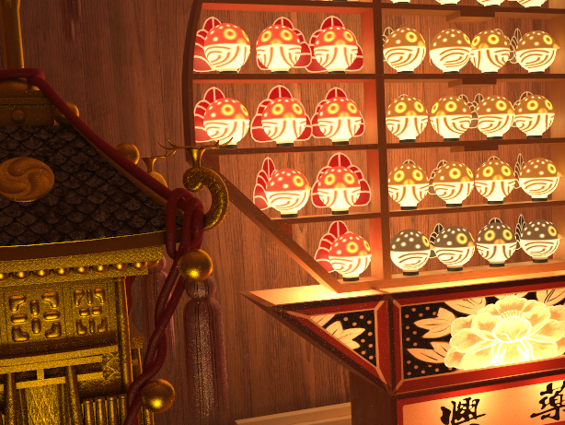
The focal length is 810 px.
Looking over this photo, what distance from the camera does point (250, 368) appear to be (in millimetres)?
3157

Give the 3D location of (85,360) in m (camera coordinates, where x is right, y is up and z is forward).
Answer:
(-0.32, -0.24, 1.33)

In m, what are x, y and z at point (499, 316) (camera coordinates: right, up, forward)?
(0.71, -0.34, 2.62)

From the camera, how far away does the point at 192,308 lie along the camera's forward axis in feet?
4.20

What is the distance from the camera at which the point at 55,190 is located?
51.4 inches

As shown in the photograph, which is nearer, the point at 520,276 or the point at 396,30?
the point at 396,30

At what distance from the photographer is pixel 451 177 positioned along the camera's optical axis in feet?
8.82

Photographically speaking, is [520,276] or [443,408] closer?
[443,408]

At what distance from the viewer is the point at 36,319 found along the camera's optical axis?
4.40 ft

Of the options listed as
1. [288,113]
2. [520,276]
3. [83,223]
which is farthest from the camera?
[520,276]

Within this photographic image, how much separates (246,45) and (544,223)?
1.21 m

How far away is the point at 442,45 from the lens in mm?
2678

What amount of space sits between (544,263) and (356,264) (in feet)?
2.40

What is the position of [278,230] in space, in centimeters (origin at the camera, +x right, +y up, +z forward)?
(-1, -6, 252)

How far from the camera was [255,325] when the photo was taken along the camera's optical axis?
3.16 metres

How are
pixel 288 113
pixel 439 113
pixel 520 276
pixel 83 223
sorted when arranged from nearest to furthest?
pixel 83 223
pixel 288 113
pixel 439 113
pixel 520 276

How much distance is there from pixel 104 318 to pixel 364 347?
126 centimetres

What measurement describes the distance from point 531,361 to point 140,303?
1.42m

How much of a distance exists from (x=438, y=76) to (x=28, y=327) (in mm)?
1730

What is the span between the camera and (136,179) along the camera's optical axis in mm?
1338

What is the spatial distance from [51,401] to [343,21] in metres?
2.22

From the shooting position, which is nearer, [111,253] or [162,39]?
[111,253]

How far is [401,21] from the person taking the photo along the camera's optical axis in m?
3.30
